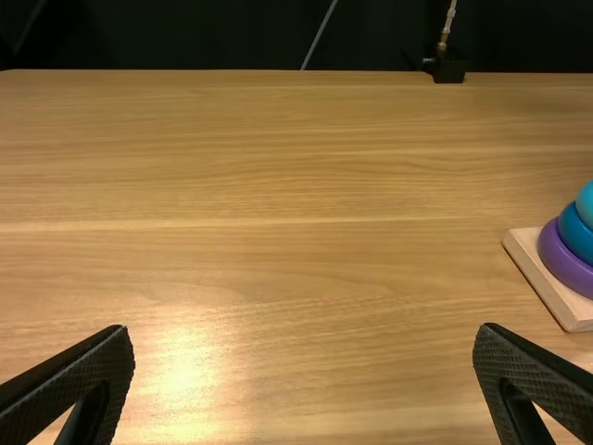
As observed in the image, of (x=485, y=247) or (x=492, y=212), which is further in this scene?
(x=492, y=212)

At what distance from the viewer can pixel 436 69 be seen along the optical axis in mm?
548

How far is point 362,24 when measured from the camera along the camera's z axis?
570 mm

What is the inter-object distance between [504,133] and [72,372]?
496 mm

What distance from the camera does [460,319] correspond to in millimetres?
245

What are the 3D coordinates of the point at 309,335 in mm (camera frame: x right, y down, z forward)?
(6, 74, 233)

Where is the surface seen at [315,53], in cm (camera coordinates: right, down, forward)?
(2.6, -27.5, 59.2)

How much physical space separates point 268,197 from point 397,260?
129 mm

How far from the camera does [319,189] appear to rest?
0.35 metres

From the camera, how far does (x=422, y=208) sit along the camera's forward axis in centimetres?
33.1

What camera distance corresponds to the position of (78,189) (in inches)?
13.23

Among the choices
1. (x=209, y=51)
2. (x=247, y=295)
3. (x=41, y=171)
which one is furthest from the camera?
(x=209, y=51)

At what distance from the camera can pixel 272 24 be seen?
0.56 meters

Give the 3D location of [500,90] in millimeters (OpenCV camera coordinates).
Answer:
(303, -196, 540)

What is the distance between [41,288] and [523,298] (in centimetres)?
34.3

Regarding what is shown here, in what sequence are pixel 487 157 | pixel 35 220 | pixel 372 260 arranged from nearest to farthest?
pixel 372 260 → pixel 35 220 → pixel 487 157

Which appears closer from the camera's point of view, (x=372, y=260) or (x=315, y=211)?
(x=372, y=260)

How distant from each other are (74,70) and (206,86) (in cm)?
21.6

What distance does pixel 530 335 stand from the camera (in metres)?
0.24

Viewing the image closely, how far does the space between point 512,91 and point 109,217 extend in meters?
0.57

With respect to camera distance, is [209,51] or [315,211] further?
[209,51]

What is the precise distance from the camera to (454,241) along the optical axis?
11.82 inches

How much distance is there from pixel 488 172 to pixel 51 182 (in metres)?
0.44
